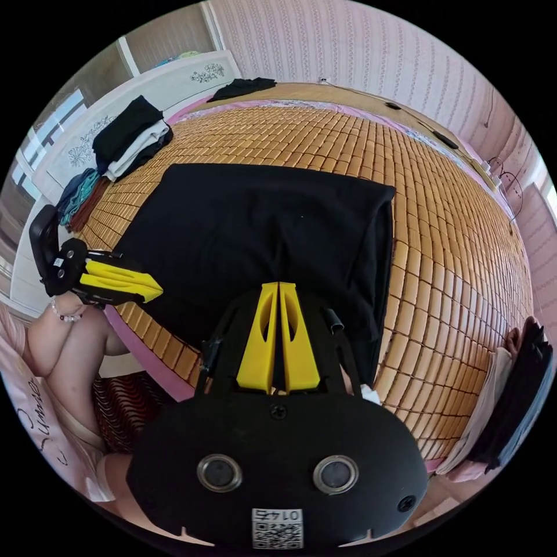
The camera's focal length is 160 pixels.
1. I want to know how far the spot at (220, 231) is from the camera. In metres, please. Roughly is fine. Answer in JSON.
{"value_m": 0.20}
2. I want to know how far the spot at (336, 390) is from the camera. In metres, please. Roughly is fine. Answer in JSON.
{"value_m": 0.05}
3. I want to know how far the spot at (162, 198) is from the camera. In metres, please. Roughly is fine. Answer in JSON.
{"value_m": 0.25}
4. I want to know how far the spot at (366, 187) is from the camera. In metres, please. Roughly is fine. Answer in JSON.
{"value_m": 0.20}
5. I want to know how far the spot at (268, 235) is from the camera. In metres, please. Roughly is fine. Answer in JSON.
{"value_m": 0.19}
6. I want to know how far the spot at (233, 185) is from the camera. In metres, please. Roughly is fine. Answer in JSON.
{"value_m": 0.23}
